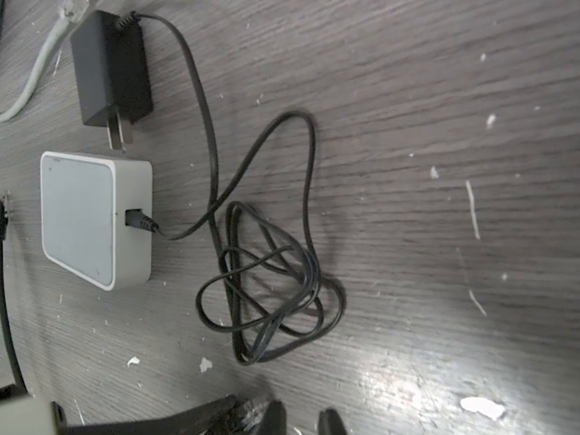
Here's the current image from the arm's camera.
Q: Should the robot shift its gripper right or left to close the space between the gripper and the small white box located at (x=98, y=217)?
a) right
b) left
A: b
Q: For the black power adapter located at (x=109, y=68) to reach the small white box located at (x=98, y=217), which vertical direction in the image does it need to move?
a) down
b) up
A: a
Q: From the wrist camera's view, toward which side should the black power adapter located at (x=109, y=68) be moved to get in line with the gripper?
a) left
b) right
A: b
